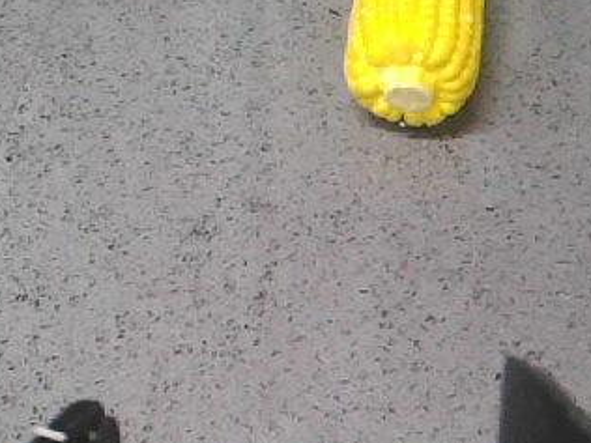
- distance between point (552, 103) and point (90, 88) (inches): 7.3
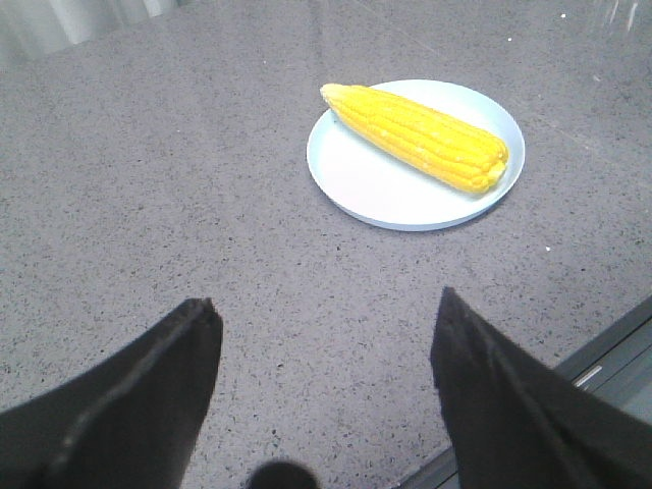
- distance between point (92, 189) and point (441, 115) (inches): 12.4
